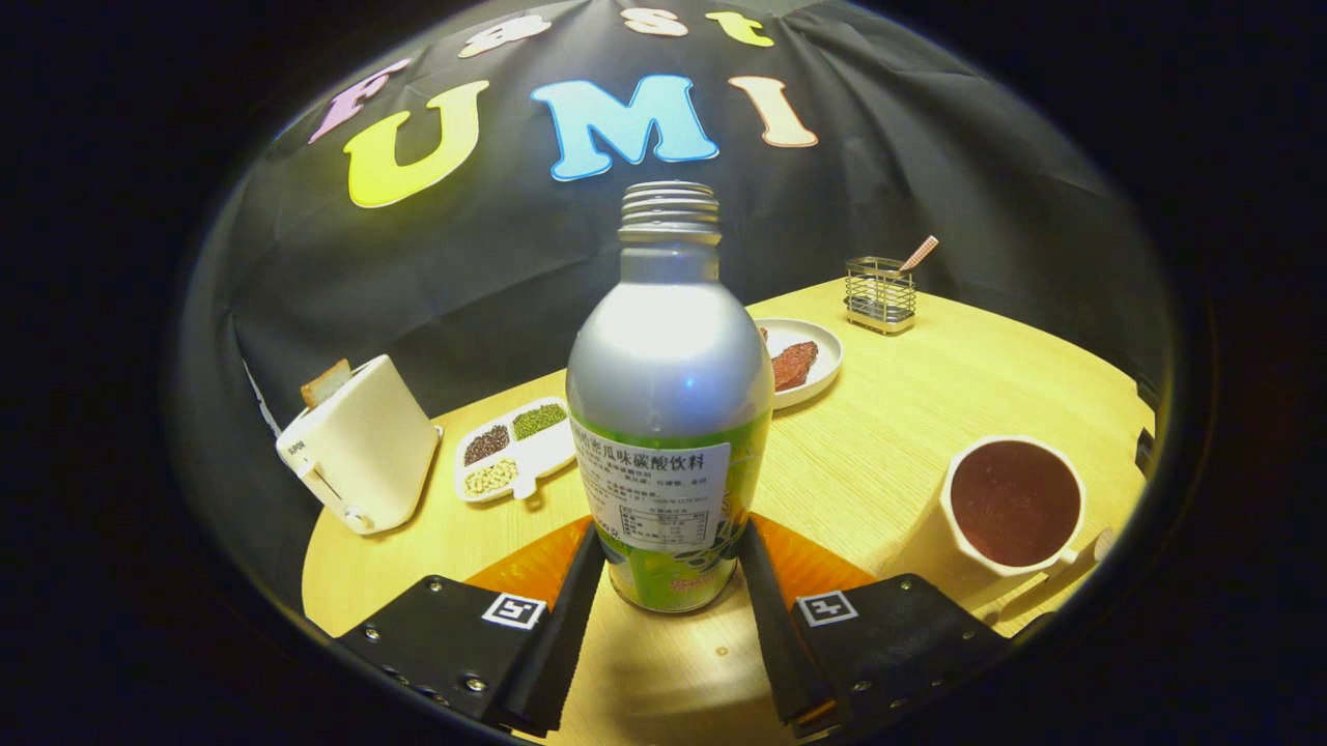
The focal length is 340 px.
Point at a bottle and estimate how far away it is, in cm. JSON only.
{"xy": [670, 374], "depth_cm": 7.6}
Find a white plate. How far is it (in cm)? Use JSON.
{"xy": [790, 330], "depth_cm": 41.1}
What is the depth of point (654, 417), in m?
0.077
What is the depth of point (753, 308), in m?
0.581
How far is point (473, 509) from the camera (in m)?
0.248
